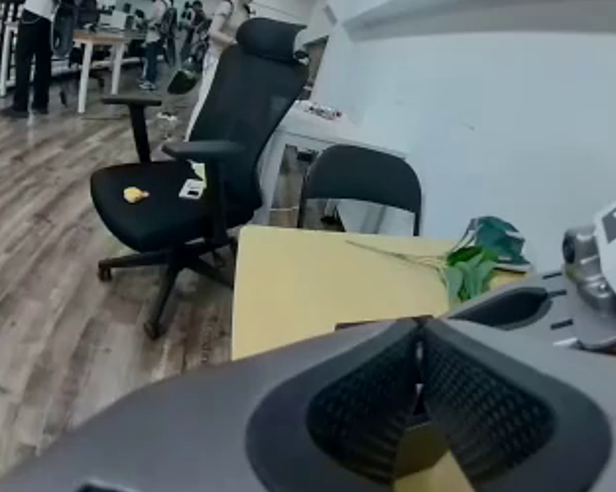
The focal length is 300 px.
From the surface at (544, 292) to the surface at (597, 148) it is 542 mm.
Seen from the camera, the surface at (372, 250) lies at a depth of 565 mm.
A straight line from the surface at (372, 250) to the surface at (534, 306) would be 404 mm long.
The camera's distance to the surface at (252, 272) is greater than its distance to the surface at (544, 292) by 313 mm.
The distance separating the surface at (252, 272) and the surface at (359, 54) is roughly 2310 mm.
